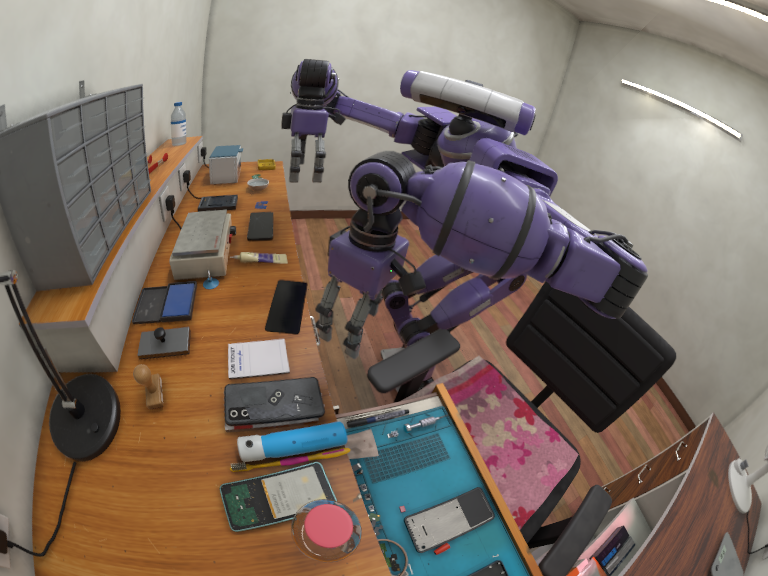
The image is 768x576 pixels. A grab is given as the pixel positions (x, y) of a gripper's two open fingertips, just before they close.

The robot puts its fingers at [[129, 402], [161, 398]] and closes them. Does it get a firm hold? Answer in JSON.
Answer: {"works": false, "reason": "misses"}

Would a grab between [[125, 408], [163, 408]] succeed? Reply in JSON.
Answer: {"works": false, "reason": "misses"}

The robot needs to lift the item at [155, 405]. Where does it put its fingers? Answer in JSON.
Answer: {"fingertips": [[129, 381], [165, 382]]}

